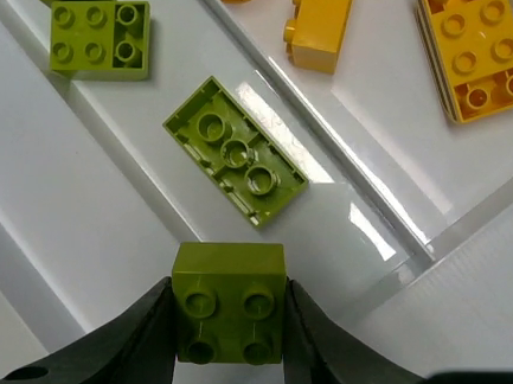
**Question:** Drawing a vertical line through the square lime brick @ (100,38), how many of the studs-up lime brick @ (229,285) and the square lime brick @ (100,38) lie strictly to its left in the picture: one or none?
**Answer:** none

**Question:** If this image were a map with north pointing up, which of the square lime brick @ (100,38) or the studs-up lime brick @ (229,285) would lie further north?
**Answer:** the square lime brick

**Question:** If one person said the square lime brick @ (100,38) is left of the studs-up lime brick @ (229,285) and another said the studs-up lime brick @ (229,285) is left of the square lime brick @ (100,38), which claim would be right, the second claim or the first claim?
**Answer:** the first claim

